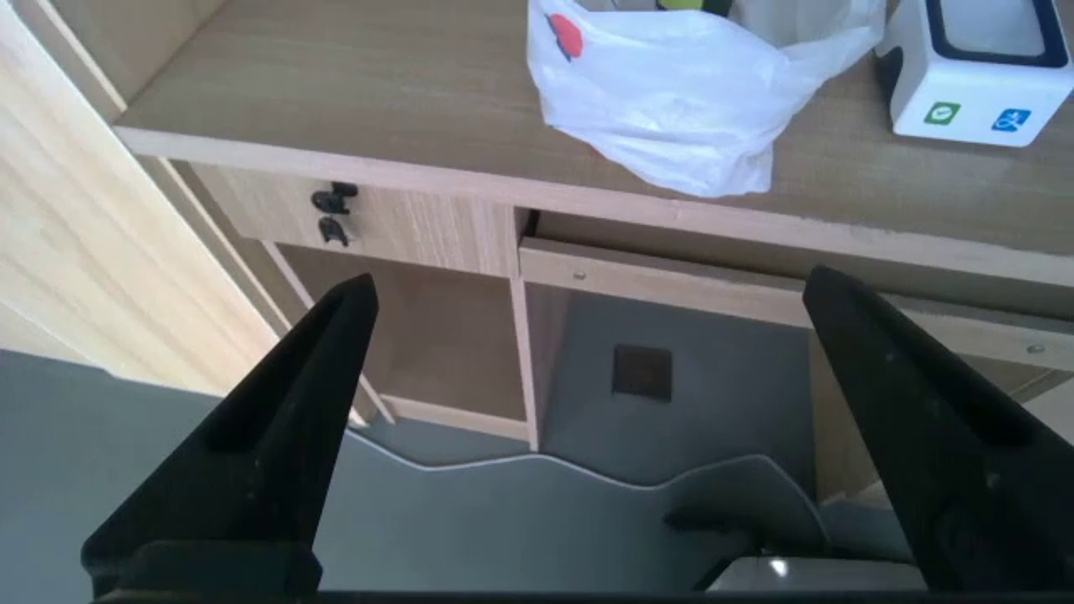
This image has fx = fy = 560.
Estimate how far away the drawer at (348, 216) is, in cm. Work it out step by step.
True size ≈ 29.2 cm
Opposite edges: (214, 196), (516, 242)
Apparent size = sqrt((516 - 214)^2 + (242 - 196)^2) = 305 px
Depth = focal length * true size / apparent size = 560 * 29.2 / 305 = 53.6 cm
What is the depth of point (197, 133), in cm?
43.6
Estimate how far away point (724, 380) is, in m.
1.090
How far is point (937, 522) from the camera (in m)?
0.087
